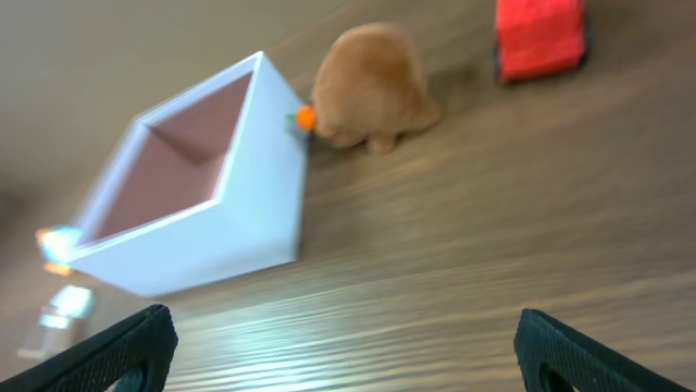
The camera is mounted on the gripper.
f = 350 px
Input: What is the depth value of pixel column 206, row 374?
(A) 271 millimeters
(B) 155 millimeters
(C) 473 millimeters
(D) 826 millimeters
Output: (A)
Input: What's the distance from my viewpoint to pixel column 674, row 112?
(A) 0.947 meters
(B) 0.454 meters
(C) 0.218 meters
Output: (C)
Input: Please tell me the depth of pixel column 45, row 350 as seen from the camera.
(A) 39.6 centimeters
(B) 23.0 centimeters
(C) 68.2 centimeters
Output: (A)
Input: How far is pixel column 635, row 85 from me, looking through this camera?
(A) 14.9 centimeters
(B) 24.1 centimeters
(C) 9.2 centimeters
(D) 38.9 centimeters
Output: (B)
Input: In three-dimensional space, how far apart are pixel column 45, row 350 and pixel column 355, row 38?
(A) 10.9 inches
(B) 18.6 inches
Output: (B)
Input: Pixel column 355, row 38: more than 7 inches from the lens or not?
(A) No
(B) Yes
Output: (B)
